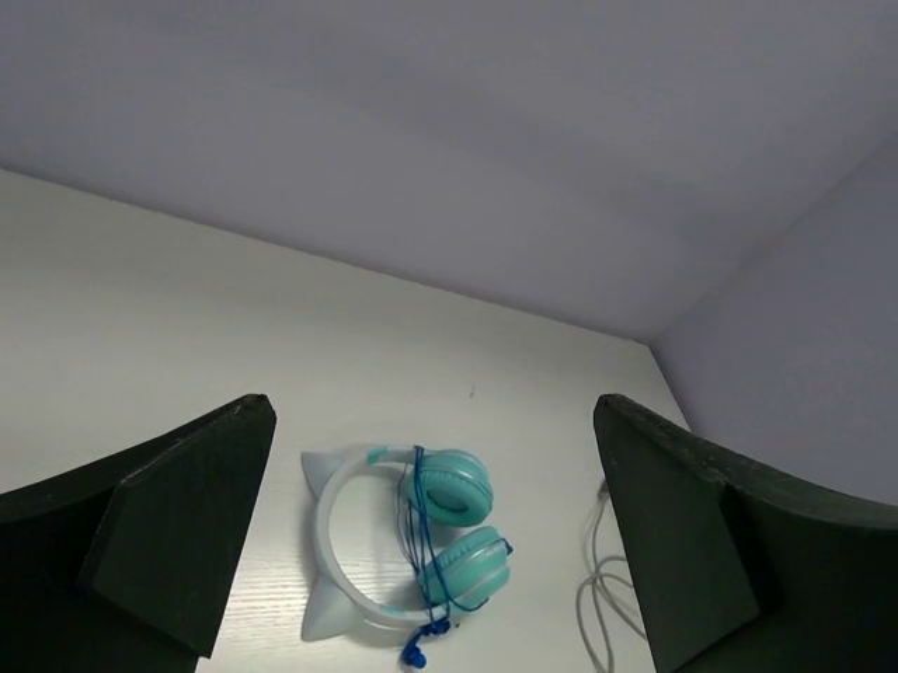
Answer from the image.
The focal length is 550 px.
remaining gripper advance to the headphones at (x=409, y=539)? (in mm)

approx. 110 mm

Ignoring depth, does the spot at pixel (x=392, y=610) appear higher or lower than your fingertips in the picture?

lower

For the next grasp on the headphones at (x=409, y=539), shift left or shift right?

left

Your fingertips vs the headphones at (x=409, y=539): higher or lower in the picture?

higher

